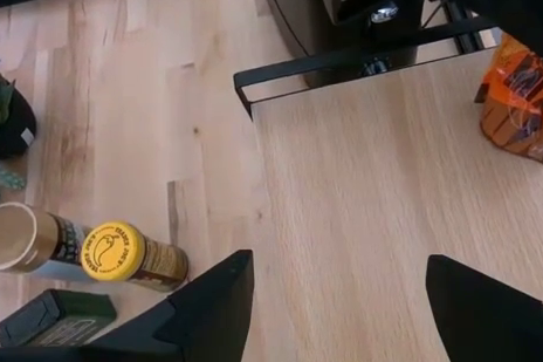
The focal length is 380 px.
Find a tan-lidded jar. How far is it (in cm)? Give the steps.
Position in the image: (124, 255)
Edge pixels: (131, 282), (139, 232)
Apparent size = √((139 - 131)² + (282 - 232)²) = 51 px
Real size ≈ 4.2 cm
Distance = focal length × real size / apparent size = 380 × 4.2 / 51 = 31.3 cm
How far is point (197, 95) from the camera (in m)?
0.465
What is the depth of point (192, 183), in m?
0.430
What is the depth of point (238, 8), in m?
0.499
